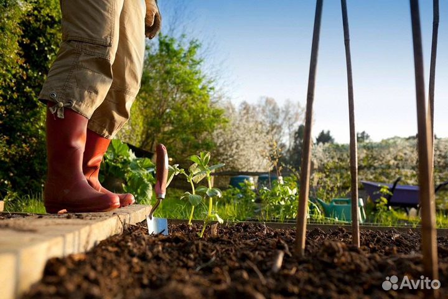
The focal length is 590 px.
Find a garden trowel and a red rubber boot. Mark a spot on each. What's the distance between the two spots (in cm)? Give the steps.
Garden trowel: at (159, 192), depth: about 157.9 cm
Red rubber boot: at (71, 169), depth: about 163.7 cm
Gap in the image plane: about 25.7 cm
Depth gap = 163.7 - 157.9 = 5.8 cm
Distance = sqrt(gap in the image plane^2 + depth gap^2) = sqrt(25.7^2 + 5.8^2) = 26.3 cm
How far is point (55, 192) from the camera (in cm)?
164.3
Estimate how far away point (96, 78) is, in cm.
165.8
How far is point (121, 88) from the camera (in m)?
1.840
